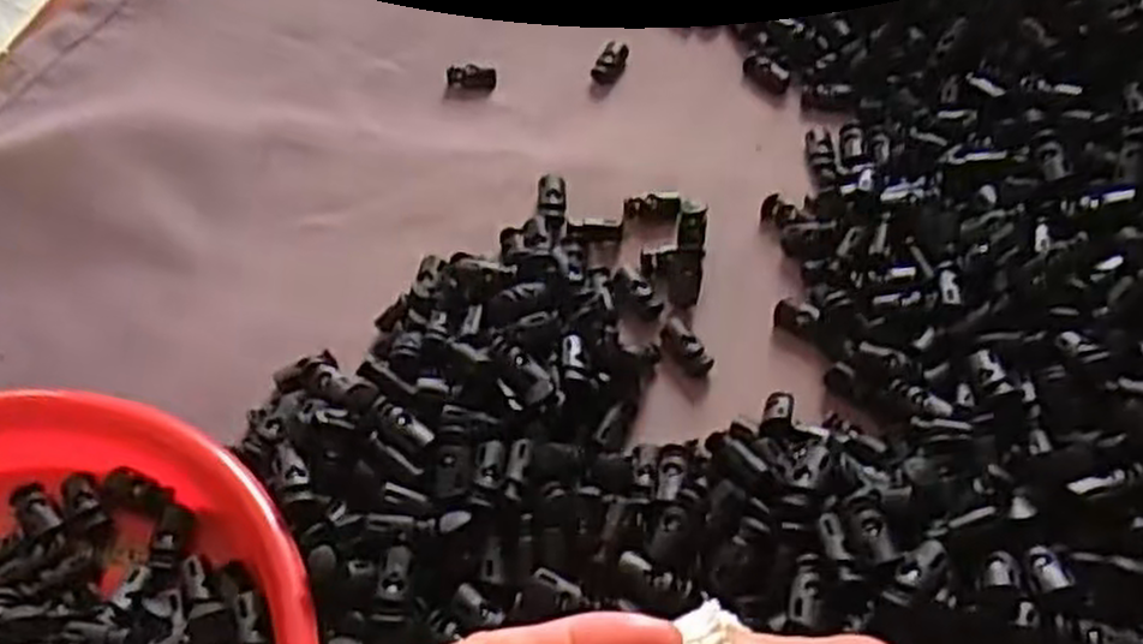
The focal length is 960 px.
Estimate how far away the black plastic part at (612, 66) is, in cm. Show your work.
Edges: (624, 43), (597, 84)
True size ≈ 2.8 cm
Size in pixels = sqrt((624 - 597)^2 + (84 - 43)^2) = 49 px
Depth = focal length * true size / size in pixels = 960 * 2.8 / 49 = 54.9 cm
